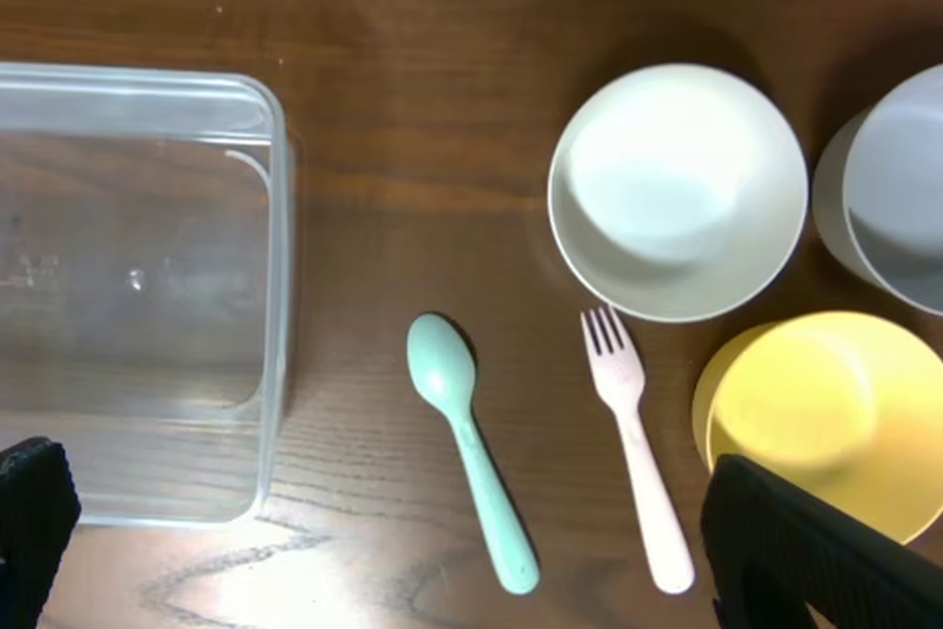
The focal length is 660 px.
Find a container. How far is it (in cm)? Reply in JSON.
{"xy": [11, 220], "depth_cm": 36.6}
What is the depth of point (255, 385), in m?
0.365
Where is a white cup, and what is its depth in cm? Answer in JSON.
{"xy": [925, 178], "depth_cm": 34.2}
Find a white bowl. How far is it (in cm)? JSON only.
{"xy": [677, 178], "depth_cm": 34.9}
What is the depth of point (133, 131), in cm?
36.0
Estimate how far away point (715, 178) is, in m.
0.347
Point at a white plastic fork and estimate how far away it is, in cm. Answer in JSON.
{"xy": [614, 357], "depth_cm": 34.7}
